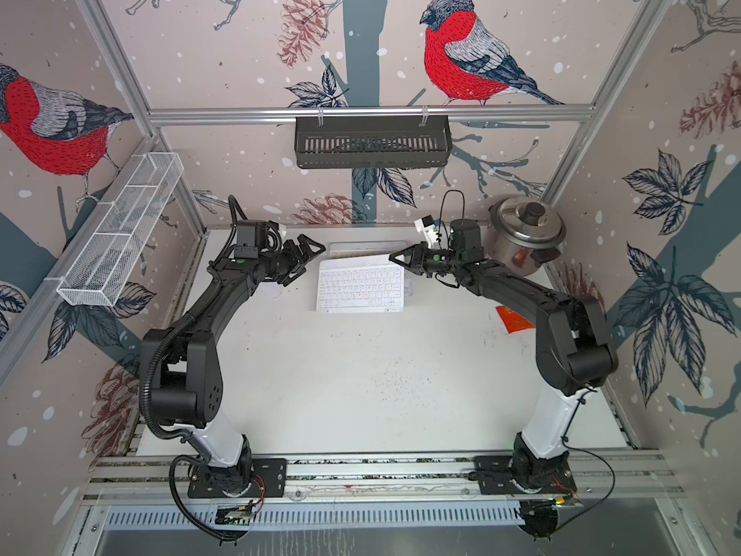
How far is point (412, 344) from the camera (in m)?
0.946
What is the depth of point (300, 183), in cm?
114.6
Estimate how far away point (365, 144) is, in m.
1.067
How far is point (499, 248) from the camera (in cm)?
105.8
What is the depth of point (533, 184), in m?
1.161
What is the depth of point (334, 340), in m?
0.965
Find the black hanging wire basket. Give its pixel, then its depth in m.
(388, 140), 1.078 m
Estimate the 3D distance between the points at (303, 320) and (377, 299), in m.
0.241
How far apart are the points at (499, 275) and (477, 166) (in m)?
0.548
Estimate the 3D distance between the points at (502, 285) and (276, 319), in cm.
62.3
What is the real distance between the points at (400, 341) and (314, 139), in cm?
59.8
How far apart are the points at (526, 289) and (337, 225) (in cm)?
77.6
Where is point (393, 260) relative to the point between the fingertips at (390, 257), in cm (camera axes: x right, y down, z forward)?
0.7, 0.7, -1.5
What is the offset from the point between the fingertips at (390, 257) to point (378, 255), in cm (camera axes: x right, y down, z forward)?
-3.1, -0.5, 0.2
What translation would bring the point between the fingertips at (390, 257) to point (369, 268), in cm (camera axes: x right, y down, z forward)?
-5.3, 2.8, 0.9
